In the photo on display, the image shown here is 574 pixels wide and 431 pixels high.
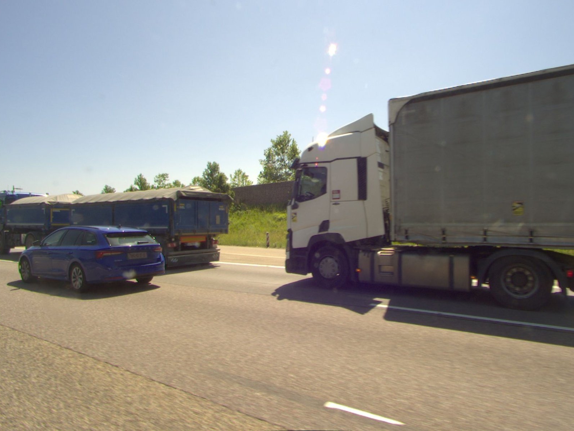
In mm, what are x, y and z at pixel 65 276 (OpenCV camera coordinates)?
(-5081, 1339, 8375)

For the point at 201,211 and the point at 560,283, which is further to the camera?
the point at 201,211

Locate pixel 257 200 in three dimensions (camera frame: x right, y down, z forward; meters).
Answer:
(-3.13, -1.55, 38.09)

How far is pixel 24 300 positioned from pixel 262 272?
5968 mm

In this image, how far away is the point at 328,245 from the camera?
8.83 metres

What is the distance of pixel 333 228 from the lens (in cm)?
804

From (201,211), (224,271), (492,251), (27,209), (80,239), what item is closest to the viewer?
(492,251)

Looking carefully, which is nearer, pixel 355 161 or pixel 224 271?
pixel 355 161

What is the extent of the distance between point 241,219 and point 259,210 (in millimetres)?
2057

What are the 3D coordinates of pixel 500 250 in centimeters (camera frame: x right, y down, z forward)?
(409, 64, 651)

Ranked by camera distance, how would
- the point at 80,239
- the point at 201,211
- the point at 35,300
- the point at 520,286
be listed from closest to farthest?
the point at 520,286, the point at 35,300, the point at 80,239, the point at 201,211

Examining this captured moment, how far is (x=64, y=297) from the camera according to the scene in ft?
24.5

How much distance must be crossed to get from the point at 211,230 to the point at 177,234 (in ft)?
4.86

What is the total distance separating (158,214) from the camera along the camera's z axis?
12.1m

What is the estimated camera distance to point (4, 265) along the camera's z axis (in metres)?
13.6

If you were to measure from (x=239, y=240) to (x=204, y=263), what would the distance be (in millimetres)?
13309

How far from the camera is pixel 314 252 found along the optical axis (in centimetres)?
876

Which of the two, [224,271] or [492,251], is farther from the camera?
[224,271]

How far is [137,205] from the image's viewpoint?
42.0 feet

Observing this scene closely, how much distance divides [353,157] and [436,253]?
8.75ft

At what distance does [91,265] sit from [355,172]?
19.8 feet

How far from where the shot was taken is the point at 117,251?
25.3 feet

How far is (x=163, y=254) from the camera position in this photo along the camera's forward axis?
8589mm
